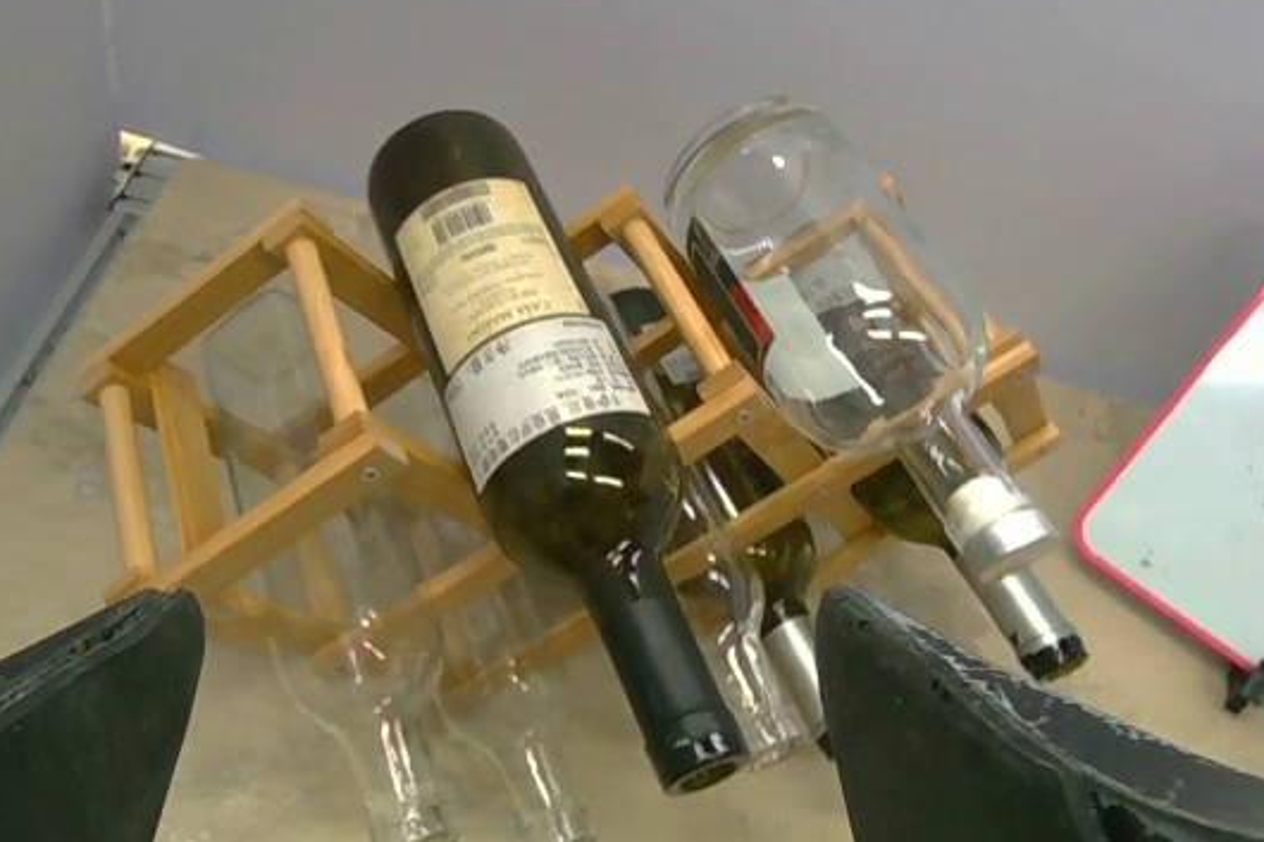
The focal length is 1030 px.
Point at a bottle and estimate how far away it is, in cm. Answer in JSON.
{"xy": [568, 452], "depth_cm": 34.2}
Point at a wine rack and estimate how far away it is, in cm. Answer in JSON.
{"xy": [370, 461], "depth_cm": 34.1}
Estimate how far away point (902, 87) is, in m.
0.689
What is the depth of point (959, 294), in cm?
44.0
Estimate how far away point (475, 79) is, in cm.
72.3
